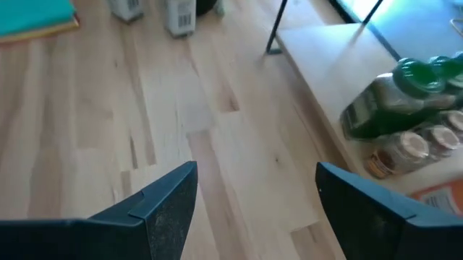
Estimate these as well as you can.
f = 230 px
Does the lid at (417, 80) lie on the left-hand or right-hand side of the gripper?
Right
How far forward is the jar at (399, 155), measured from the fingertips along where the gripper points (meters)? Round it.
0.13m
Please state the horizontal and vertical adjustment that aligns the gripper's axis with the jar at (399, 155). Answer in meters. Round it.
Right 0.16m; down 0.06m
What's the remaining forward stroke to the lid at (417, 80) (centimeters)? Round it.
14cm
